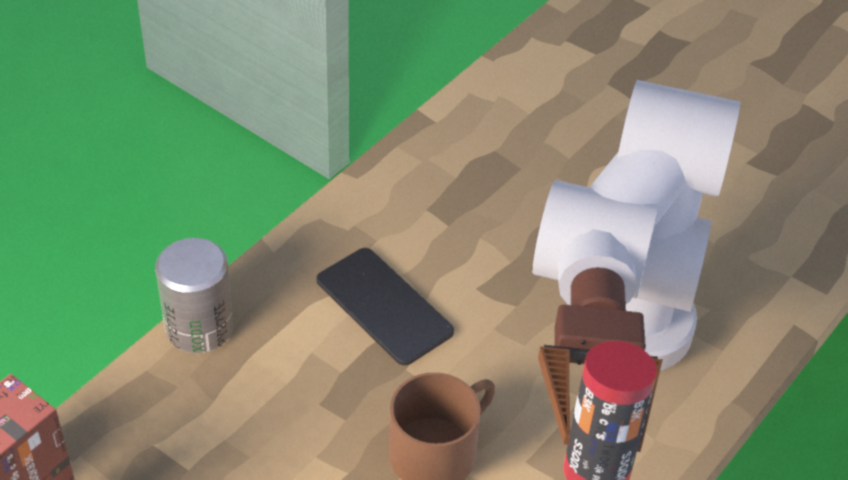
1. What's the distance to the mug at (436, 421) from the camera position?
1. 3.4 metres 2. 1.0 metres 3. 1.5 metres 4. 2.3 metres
3
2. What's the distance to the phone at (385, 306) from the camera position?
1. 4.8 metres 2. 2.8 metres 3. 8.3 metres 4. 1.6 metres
4
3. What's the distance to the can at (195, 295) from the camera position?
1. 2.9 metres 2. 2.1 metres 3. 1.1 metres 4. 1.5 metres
4
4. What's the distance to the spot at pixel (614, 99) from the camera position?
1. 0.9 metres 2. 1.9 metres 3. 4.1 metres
2
